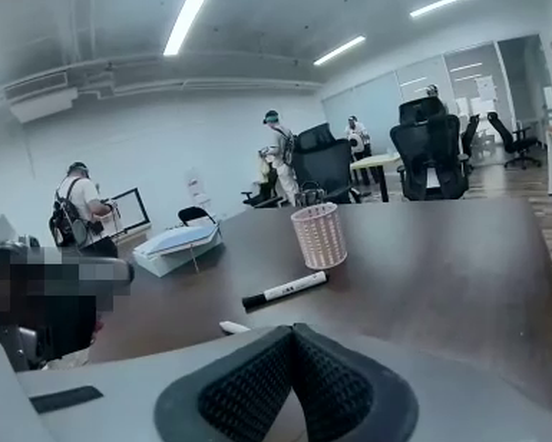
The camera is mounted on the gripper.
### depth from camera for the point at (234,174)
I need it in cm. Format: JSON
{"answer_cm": 435.0}

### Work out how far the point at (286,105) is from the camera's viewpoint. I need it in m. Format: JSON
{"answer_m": 5.014}

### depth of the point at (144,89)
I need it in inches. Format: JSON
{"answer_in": 121.2}

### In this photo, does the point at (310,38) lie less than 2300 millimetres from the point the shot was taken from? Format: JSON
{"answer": false}

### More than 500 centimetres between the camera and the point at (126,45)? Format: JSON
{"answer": false}

